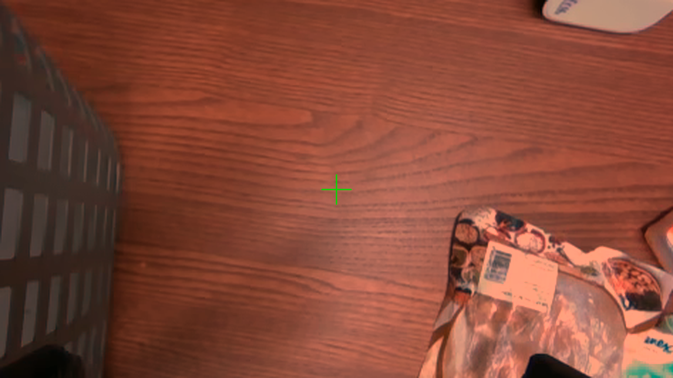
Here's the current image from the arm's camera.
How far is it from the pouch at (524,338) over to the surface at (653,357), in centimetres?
9.7
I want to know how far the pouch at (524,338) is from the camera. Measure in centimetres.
32.9
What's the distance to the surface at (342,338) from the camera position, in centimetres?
35.2
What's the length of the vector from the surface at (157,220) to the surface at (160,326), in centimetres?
8.0
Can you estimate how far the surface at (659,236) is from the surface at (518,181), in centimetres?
11.4
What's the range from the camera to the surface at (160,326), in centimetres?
33.7
